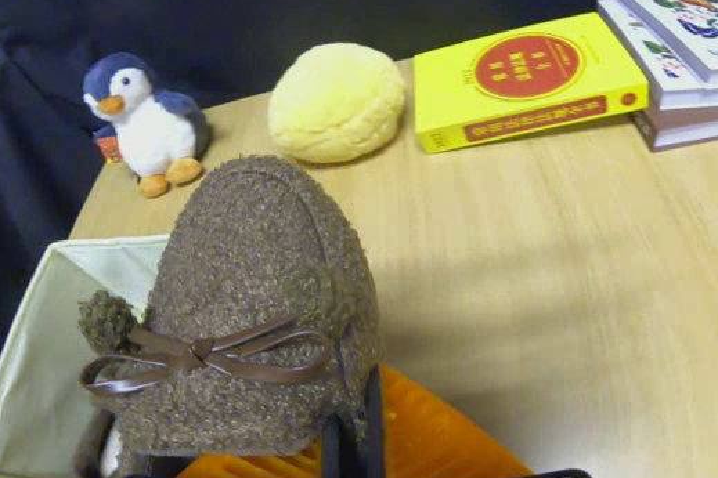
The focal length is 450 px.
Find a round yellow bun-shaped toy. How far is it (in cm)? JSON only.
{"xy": [336, 101], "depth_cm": 47.5}
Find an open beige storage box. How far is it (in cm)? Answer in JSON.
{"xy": [46, 364], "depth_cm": 29.3}
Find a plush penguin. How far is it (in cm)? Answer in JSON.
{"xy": [150, 122], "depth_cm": 55.6}
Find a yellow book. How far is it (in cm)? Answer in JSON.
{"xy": [530, 80], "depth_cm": 47.2}
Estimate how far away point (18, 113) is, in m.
0.760
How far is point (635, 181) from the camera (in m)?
0.402
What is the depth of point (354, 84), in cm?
47.8
